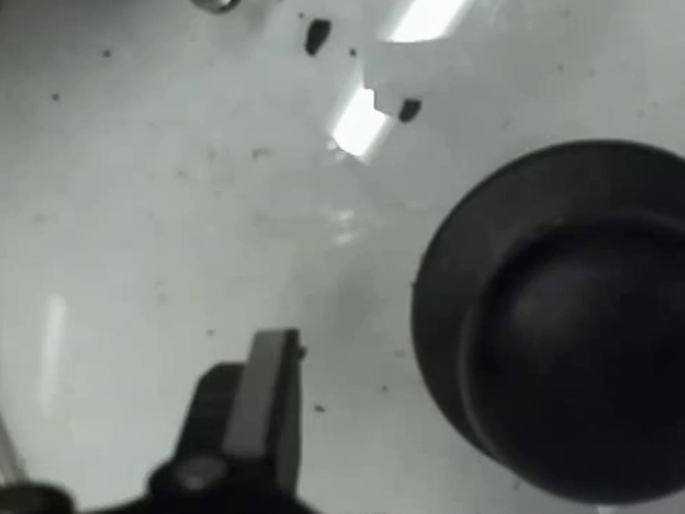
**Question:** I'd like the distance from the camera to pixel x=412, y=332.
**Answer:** 204 mm

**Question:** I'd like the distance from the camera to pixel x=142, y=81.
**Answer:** 208 mm

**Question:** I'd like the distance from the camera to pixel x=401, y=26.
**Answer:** 201 mm

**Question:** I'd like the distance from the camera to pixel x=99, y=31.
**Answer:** 206 mm

